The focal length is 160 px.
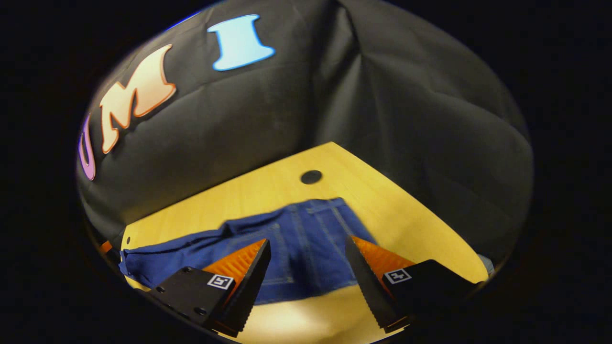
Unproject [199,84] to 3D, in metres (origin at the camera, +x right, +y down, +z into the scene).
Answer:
(-0.329, -0.323, 0.304)

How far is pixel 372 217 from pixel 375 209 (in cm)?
2.2

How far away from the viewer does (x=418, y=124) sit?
492 millimetres

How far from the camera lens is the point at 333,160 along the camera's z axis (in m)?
0.441

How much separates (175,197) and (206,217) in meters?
0.223

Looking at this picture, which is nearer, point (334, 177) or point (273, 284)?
point (273, 284)

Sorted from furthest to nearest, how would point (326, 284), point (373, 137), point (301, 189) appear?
point (373, 137) → point (301, 189) → point (326, 284)

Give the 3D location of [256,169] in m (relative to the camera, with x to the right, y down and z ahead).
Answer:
(-0.169, -0.026, 0.506)

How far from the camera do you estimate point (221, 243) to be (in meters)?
0.238

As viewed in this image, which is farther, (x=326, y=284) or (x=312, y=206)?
(x=312, y=206)

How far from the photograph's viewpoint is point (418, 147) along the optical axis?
544 millimetres

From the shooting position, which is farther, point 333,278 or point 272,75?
point 272,75

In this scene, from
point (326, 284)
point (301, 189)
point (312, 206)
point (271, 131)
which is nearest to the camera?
point (326, 284)

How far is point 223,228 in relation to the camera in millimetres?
242

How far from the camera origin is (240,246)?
0.229 m

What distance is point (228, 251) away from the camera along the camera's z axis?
0.725 feet

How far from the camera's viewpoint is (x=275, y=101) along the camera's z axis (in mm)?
445

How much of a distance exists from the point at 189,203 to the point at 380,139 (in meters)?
0.860

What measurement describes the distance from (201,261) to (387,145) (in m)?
0.845

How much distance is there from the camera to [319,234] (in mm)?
230

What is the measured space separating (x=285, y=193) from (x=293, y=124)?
295 millimetres

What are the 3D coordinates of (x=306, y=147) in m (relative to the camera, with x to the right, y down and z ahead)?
(0.002, -0.121, 0.574)

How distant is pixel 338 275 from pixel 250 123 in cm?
48.7
